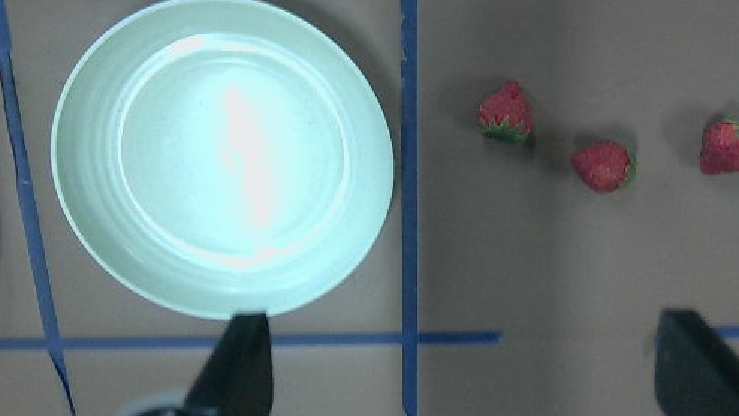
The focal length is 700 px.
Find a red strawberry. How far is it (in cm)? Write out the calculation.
Position in the image: (605, 165)
Edges: (581, 178), (629, 154)
Apparent size = sqrt((629 - 581)**2 + (178 - 154)**2) = 54 px
Real size ~ 3.1 cm
Distance from the camera = focal length * real size / apparent size = 700 * 3.1 / 54 = 40.2 cm
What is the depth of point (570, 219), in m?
0.446
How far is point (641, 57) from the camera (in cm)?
41.6
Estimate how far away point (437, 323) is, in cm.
46.7
